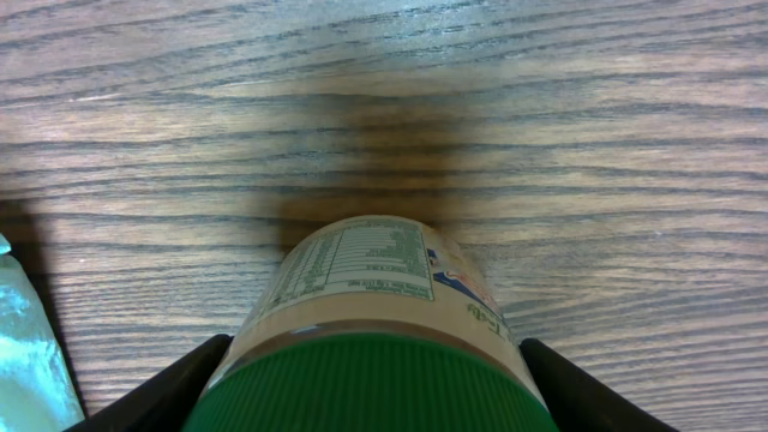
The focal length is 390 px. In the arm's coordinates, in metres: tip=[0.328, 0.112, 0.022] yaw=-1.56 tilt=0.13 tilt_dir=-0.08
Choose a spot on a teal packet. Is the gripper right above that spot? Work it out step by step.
Teal packet: at (39, 397)
Where the gripper would land: (379, 296)
Gap right in the image ≈ -0.108 m
Gap up in the image ≈ -0.031 m
Image right, in the arm's axes = (cos(yaw), sin(yaw)) = (cos(-1.56), sin(-1.56)) = (0.011, -1.000)
Image up, in the arm's axes = (-sin(yaw), cos(yaw)) = (1.000, 0.011)
Move = gap right × image right + gap up × image up = -0.108 × (0.011, -1.000) + (-0.031) × (1.000, 0.011) = (-0.032, 0.108) m
Target = tip + move = (0.328, 0.112) + (-0.032, 0.108) = (0.296, 0.220) m
Length of the move = √((-0.032)² + 0.108²) = 0.113 m
Lined up (within 0.02 m)? 0.113 ≥ 0.02, so no
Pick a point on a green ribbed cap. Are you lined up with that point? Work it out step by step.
Green ribbed cap: at (364, 382)
Where the gripper would land: (379, 296)
Gap right in the image ≈ -0.003 m
Gap up in the image ≈ 0.021 m (measured in the arm's xy plane; from this camera angle, the point appears below the landing spot)
Image right, in the arm's axes = (cos(yaw), sin(yaw)) = (cos(-1.56), sin(-1.56)) = (0.011, -1.000)
Image up, in the arm's axes = (-sin(yaw), cos(yaw)) = (1.000, 0.011)
Move = gap right × image right + gap up × image up = -0.003 × (0.011, -1.000) + 0.021 × (1.000, 0.011) = (0.021, 0.003) m
Target = tip + move = (0.328, 0.112) + (0.021, 0.003) = (0.349, 0.115) m
Length of the move = √(0.021² + 0.003²) = 0.021 m
Lined up (within 0.02 m)? 0.021 ≥ 0.02, so no
